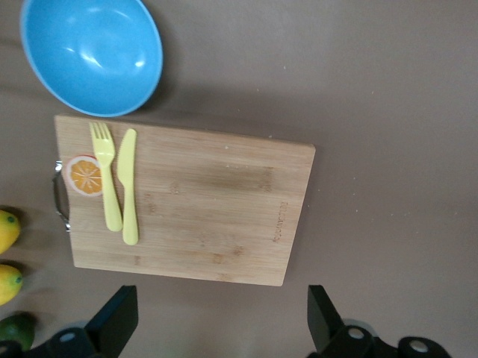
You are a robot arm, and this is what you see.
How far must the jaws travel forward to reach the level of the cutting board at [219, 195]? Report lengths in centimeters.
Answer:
Approx. 23.9cm.
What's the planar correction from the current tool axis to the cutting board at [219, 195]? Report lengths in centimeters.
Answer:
You'd move 2.0cm left and 2.3cm up.
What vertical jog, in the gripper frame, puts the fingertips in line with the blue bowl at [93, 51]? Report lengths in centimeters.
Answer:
The gripper should go 19.5cm up.
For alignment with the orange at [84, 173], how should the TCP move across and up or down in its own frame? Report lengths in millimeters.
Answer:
Go 197mm left and 55mm up.
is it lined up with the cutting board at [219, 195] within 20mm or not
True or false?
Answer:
False
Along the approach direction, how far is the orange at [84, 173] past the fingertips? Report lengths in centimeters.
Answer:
21.9cm ahead.
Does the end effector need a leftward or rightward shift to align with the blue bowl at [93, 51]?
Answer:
Left, judging by the image.
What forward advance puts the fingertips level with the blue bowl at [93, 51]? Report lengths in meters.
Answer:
0.176m from the fingertips.
